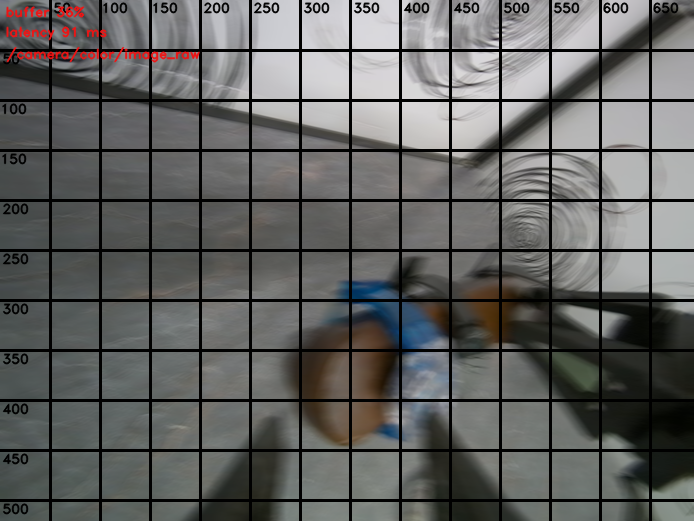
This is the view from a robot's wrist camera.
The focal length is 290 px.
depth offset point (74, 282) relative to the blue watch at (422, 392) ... 8.0 centimeters.
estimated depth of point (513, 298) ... 21.8 centimeters.
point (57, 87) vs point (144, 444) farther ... Point (57, 87).
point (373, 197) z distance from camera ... 42.9 centimeters.
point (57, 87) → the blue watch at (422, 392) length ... 34.0 centimeters.
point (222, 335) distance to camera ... 24.0 centimeters.
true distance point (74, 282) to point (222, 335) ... 10.1 centimeters.
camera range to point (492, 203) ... 74.8 centimeters.
